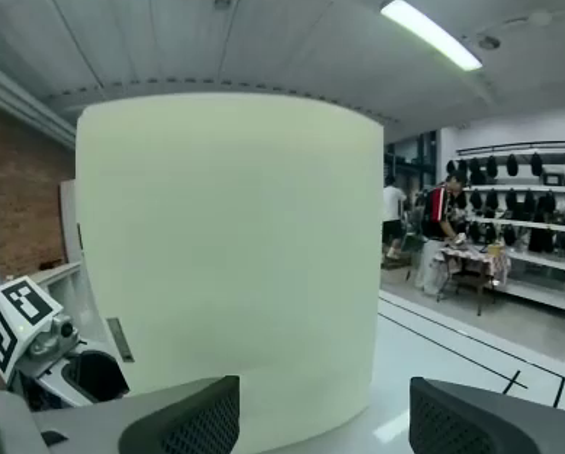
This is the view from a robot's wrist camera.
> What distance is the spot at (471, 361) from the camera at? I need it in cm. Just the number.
23.8
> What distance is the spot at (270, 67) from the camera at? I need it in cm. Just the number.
258.5
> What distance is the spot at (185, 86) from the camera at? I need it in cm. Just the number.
274.5
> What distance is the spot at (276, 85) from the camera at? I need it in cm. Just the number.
299.8
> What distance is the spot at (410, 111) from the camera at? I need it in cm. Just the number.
333.5
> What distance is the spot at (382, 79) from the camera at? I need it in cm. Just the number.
260.2
